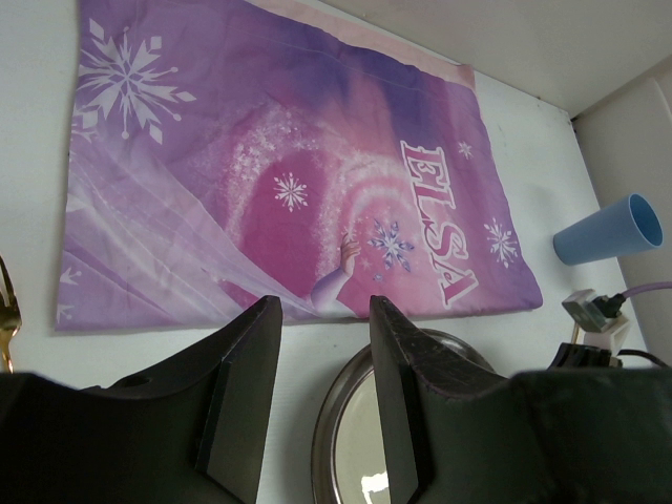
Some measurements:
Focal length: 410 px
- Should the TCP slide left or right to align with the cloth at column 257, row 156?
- Left
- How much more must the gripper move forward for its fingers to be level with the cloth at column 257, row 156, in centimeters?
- 26.7 centimeters
